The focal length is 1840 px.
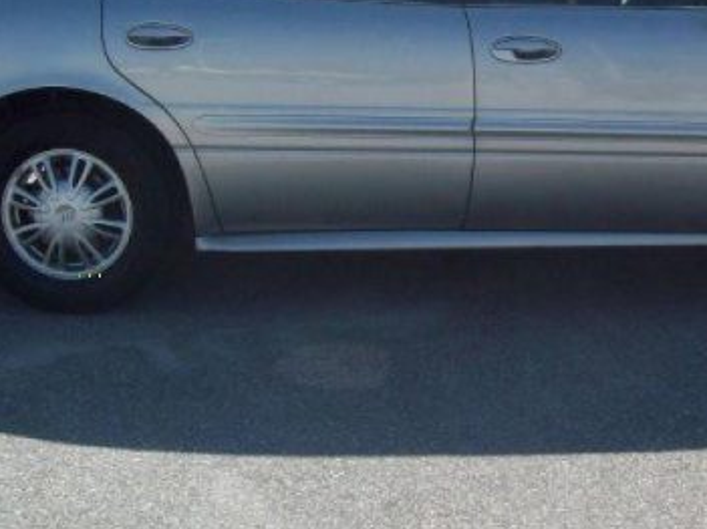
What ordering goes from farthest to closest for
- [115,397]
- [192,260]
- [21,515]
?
1. [192,260]
2. [115,397]
3. [21,515]

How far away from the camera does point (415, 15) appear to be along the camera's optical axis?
597cm

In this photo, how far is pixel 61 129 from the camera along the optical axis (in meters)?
6.08

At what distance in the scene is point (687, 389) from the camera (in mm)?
5396

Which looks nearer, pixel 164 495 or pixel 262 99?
pixel 164 495

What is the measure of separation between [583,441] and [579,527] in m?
0.60

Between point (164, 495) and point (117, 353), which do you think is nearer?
point (164, 495)

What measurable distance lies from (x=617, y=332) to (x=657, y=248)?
2.32 ft

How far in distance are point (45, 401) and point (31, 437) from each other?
294mm

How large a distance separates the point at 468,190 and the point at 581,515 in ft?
5.68

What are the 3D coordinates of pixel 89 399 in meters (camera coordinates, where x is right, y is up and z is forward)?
(-0.76, -0.39, 5.42)

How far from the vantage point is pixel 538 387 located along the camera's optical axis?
215 inches

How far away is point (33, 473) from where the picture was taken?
4.86 meters

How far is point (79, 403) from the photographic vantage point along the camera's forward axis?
5391 mm

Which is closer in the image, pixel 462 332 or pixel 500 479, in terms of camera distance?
pixel 500 479

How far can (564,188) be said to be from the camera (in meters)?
5.97

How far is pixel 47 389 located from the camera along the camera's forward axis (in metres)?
5.51

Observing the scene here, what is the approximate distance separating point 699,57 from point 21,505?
2.64m

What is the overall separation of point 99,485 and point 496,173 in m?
1.84

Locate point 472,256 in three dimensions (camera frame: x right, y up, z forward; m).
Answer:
(0.45, 0.03, 6.90)

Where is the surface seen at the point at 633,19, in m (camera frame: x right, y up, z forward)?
(0.91, 0.80, 5.95)

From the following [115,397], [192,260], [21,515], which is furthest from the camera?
[192,260]

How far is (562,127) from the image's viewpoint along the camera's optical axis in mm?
5906
